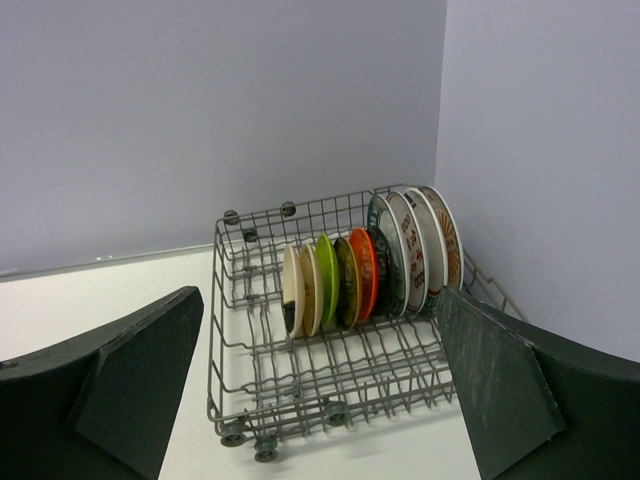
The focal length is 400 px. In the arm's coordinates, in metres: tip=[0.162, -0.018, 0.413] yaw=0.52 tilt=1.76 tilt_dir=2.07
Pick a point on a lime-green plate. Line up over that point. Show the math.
Lime-green plate: at (327, 260)
Where the gripper would land: below the picture
Offset right in the picture ≈ -0.020 m
Offset up in the picture ≈ 0.345 m
Picture right, in the arm's axes = (cos(yaw), sin(yaw)) = (cos(0.52), sin(0.52)) = (0.868, 0.497)
Picture up, in the arm's axes = (-sin(yaw), cos(yaw)) = (-0.497, 0.868)
Move = offset right × picture right + offset up × picture up = -0.020 × (0.868, 0.497) + 0.345 × (-0.497, 0.868) = (-0.189, 0.290) m
Goal = tip + move = (0.162, -0.018) + (-0.189, 0.290) = (-0.027, 0.272) m
Length of the move = √((-0.189)² + 0.290²) = 0.346 m
Lined up before the move (within 0.02 m)? 0.346 ≥ 0.02, so no
